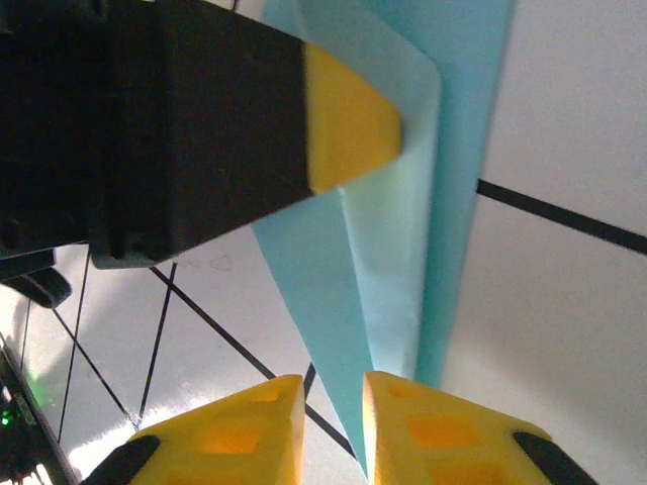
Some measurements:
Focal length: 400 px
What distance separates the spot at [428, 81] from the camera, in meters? 0.118
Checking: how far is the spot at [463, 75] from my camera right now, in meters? 0.114
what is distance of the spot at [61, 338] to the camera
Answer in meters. 0.313
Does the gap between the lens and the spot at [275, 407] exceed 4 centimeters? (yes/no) yes
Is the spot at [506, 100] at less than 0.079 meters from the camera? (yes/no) no
